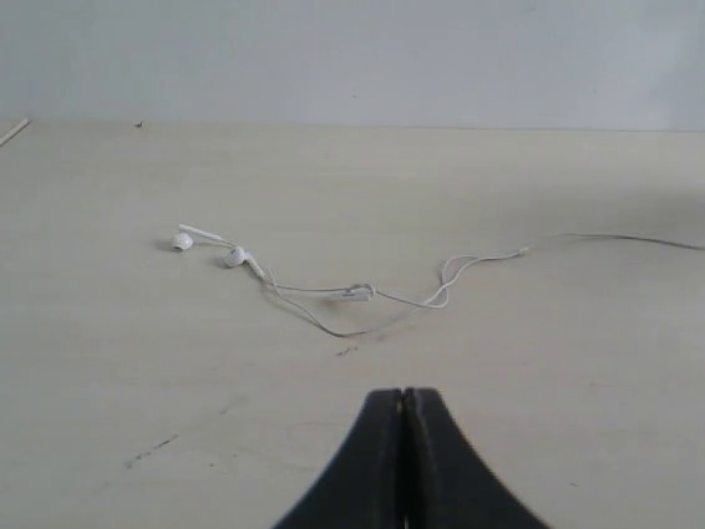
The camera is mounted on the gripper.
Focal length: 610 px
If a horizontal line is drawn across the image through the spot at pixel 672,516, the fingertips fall above it.
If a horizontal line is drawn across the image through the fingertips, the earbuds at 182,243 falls above it.
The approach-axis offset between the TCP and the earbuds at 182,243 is 34.1cm.
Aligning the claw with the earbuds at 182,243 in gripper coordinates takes 16.3cm left and 7.2cm down.
